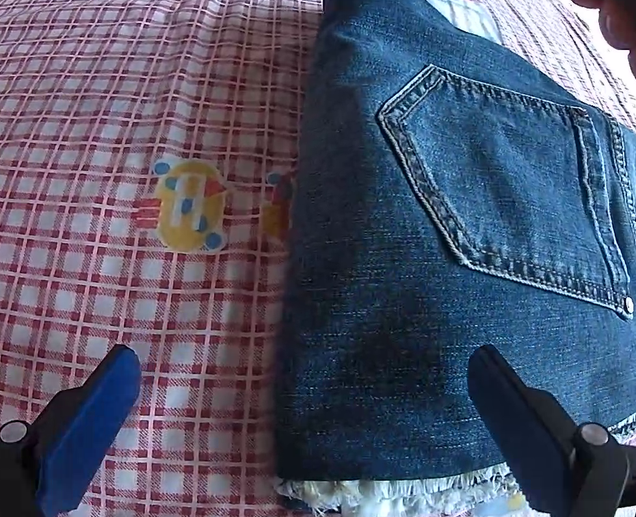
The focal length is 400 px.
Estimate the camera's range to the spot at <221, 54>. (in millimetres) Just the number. 189
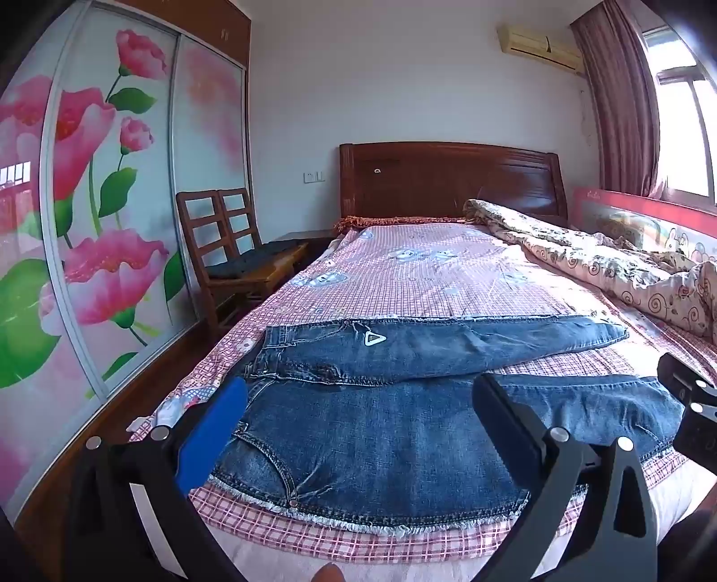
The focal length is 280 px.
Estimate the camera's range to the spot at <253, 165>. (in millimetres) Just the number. 1932
